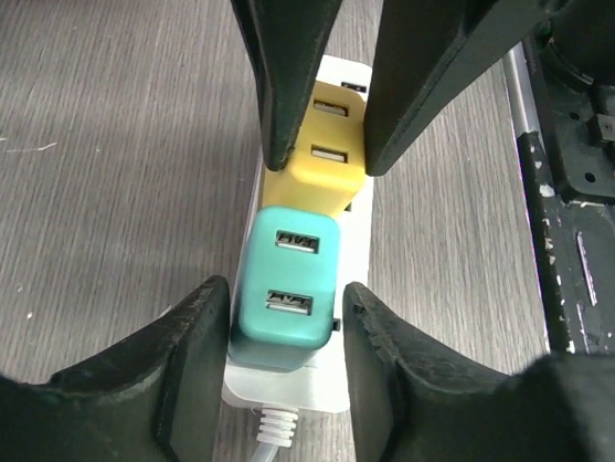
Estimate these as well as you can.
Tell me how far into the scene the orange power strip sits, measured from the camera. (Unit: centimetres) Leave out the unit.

Orange power strip not visible

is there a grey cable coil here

No

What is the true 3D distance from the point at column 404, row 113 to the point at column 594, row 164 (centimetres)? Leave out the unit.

19

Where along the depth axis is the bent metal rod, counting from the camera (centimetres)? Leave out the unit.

Not in the image

